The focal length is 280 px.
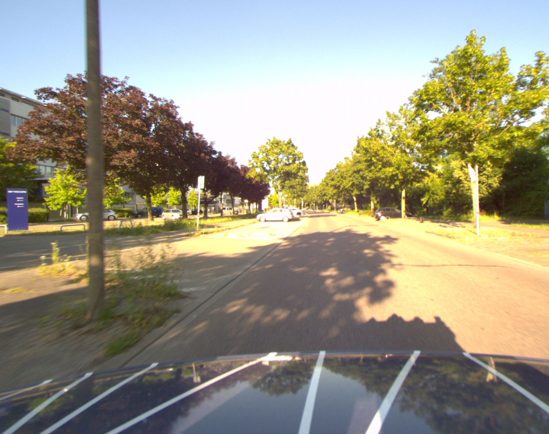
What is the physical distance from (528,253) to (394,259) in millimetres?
4990

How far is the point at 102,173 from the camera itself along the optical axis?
22391mm

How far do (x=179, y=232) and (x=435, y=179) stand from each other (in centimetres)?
3055

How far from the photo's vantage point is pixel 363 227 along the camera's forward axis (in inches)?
840

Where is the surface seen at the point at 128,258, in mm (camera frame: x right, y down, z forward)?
(-1983, 581, 4362)

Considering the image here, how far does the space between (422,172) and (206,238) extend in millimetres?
18862

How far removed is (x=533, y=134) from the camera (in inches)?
417

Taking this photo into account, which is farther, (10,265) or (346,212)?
(346,212)

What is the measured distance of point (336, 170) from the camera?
189 feet

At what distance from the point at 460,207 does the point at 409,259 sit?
1049 inches

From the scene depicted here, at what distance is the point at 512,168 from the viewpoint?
24.1 metres

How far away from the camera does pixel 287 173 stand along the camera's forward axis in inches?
1340

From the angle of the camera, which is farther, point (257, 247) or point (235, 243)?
point (235, 243)

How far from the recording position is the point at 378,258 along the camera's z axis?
8409 mm

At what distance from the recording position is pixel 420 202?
1462 inches

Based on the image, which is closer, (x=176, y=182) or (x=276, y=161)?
(x=276, y=161)

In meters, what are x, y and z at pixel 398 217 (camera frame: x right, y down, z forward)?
(13.63, 0.06, 28.54)

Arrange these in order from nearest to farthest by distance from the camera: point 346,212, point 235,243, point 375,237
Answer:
point 235,243
point 375,237
point 346,212

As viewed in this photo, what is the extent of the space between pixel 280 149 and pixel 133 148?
14820 millimetres

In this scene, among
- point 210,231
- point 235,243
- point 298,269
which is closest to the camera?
point 298,269

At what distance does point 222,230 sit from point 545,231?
19.6m

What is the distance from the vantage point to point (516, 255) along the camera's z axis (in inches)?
317

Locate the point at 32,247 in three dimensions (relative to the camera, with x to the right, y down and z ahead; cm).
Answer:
(-925, 119, 1284)
